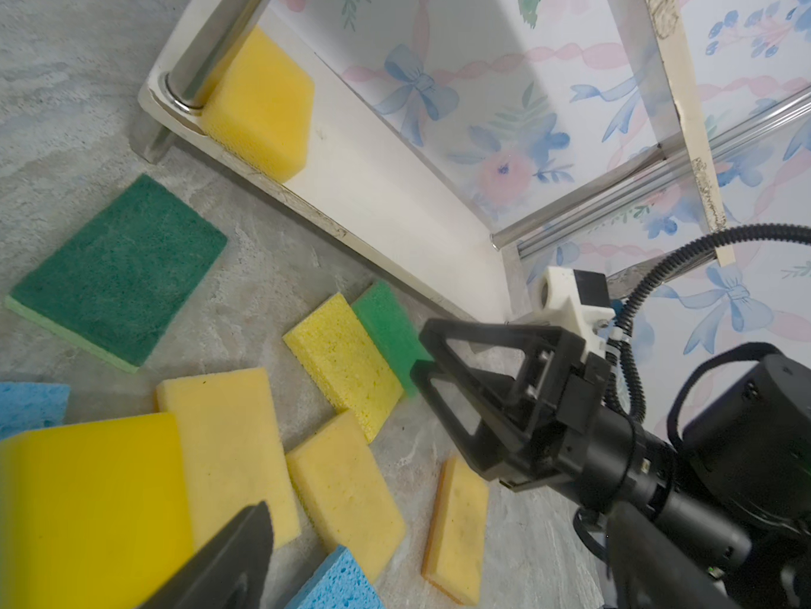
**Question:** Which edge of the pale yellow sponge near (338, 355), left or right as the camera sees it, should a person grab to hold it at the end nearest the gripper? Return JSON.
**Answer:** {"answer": "right"}

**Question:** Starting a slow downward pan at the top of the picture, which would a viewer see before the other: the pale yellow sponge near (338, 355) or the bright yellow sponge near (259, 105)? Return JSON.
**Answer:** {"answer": "the bright yellow sponge"}

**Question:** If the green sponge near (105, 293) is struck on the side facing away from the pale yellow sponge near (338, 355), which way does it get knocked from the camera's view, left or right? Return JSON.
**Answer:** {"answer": "right"}

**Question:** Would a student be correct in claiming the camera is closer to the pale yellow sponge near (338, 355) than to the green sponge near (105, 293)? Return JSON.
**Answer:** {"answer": "no"}

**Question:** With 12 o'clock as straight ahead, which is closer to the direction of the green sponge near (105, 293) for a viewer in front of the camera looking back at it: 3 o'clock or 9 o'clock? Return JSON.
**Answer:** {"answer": "3 o'clock"}

